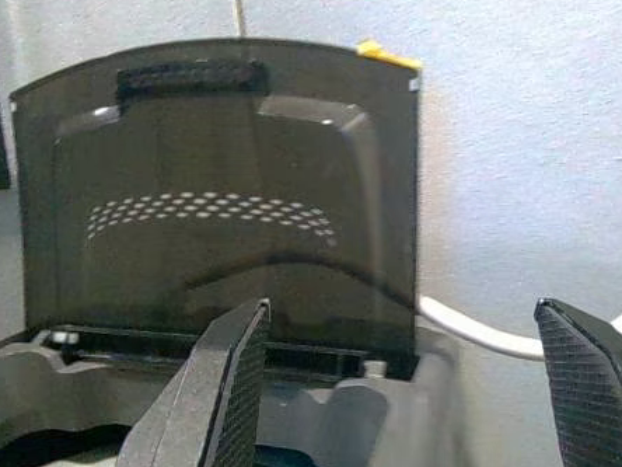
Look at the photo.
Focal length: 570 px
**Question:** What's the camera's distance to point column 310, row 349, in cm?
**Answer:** The depth is 49.2 centimeters.

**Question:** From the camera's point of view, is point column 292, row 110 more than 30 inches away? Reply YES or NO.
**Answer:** NO

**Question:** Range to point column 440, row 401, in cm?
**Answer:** The camera is 41.9 centimeters from point column 440, row 401.

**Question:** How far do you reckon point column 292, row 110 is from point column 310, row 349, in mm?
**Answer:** The distance is about 205 millimeters.

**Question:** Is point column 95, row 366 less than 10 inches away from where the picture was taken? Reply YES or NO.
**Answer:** NO

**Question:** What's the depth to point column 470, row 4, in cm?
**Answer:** I'd estimate 54.9 centimeters.

